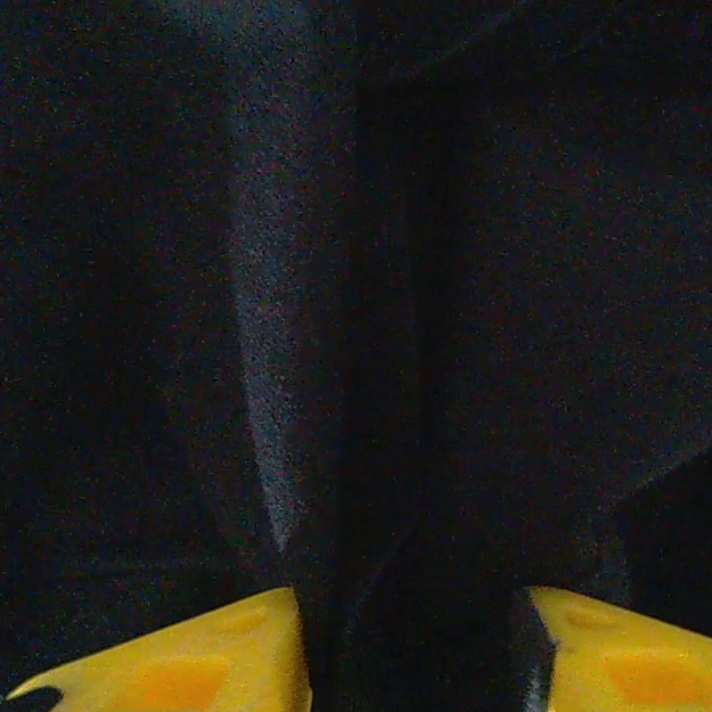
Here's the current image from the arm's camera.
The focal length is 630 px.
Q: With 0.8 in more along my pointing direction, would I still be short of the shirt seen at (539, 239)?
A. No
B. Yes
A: B.
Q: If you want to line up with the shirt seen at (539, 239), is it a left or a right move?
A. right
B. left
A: A.
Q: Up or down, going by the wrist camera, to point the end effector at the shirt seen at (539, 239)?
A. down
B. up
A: B.
